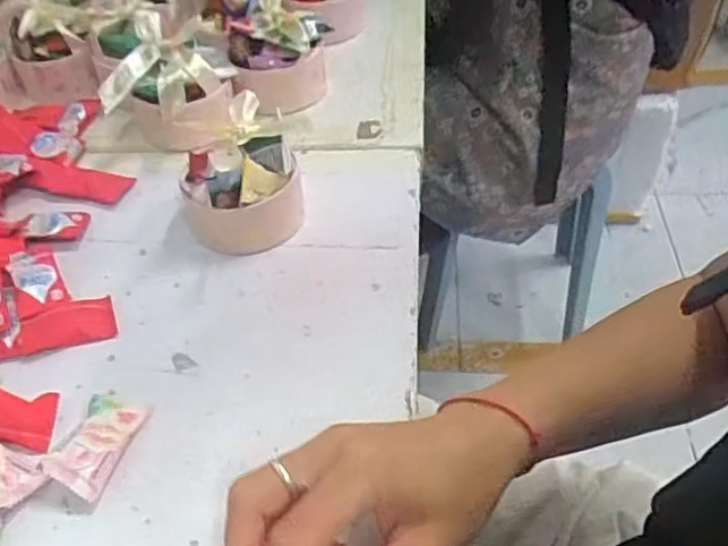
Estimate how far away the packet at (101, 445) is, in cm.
37.5
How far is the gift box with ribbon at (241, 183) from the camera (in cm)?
45.6
